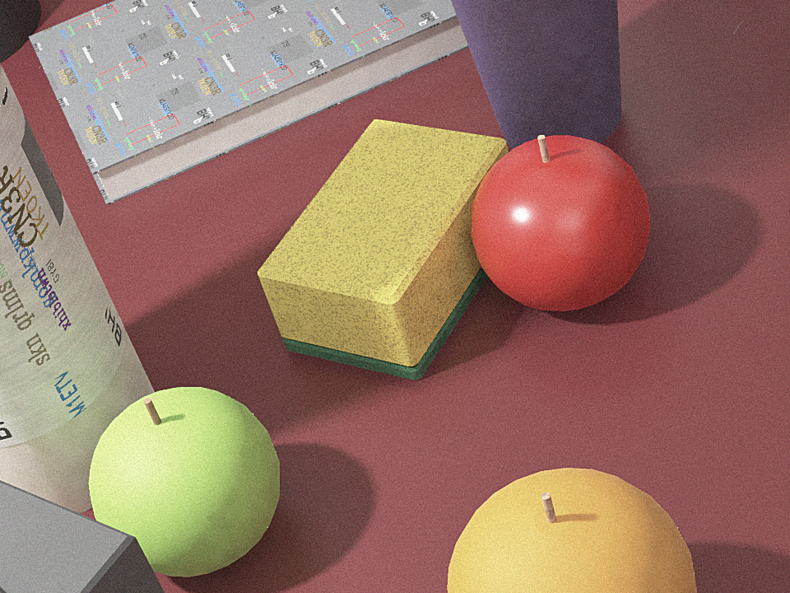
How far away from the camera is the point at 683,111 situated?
2.235 feet

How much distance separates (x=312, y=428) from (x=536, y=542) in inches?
6.17

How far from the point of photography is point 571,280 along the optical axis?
1.908 feet

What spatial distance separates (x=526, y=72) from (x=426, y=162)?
2.13 inches

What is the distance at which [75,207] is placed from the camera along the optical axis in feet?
2.389

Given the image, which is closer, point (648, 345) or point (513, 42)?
point (648, 345)

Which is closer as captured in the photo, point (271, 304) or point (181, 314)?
point (271, 304)

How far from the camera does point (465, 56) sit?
743 mm

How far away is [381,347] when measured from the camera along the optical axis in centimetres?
60.1

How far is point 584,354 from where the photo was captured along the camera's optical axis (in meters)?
0.597

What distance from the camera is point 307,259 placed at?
60.5 centimetres

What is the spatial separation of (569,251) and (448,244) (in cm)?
4.9

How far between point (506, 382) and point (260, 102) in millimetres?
195

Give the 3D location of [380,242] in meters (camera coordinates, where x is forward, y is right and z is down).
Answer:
(0.602, -0.005, -0.019)

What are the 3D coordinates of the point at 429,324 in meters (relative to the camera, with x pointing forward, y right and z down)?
(0.603, 0.012, 0.010)

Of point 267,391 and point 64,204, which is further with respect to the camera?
point 267,391

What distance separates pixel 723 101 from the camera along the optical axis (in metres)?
0.680

